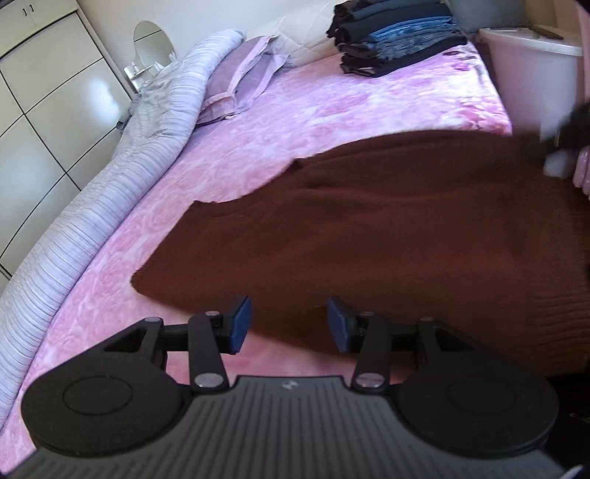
**Depth estimate for the spot at <98, 312>, please.**
0.385 m

**How much distance separates the camera from the striped lilac quilt seen at <92, 206>?**
0.571 m

**For this image, determine the depth of the bed seen at <332, 96>.**
0.575 m

**What's the distance to the brown garment seen at <387, 228> from the camera position?**
0.204 m

**If I drew a straight line from the striped lilac quilt seen at <92, 206> to the brown garment seen at <387, 228>, how long would it be?**
0.698 m

**How much distance separates the camera from the lilac pillow seen at <240, 85>?**
0.837 m

**Find the depth of the spot at <465, 30>.**
0.579 m

**Distance from camera: which is greater, the spot at <177, 46> or the spot at <342, 199>?**
The spot at <177, 46>

